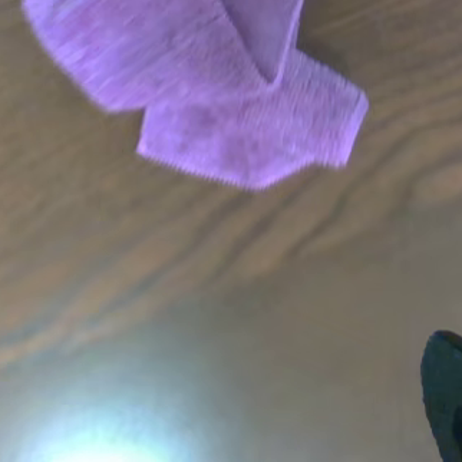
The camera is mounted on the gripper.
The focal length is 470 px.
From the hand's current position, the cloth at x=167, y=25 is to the left.
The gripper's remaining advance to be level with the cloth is 177 millimeters.
